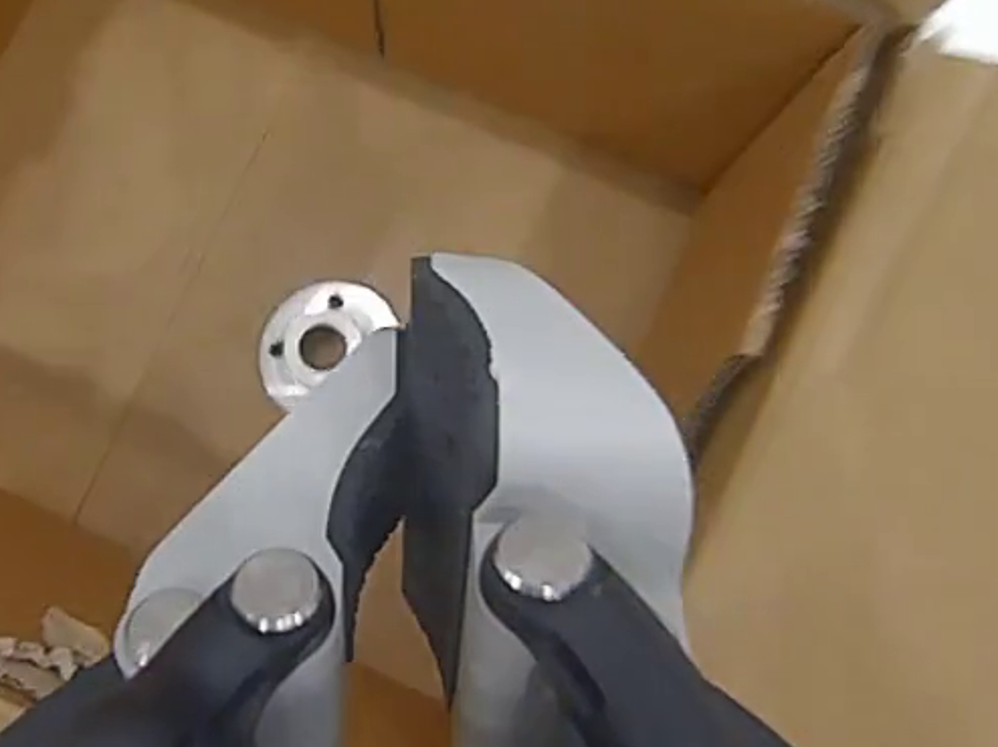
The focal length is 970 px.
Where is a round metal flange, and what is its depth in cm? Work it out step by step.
Pixel: (308, 338)
Endpoints: (261, 373), (370, 289)
Size in the image = sqrt((370 - 261)**2 + (373 - 289)**2) = 138 px
Physical size ~ 5.3 cm
Distance from the camera = focal length * physical size / size in the image = 970 * 5.3 / 138 = 37.3 cm
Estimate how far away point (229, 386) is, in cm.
38.0
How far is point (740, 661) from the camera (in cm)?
20.7
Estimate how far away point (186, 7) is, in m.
0.400
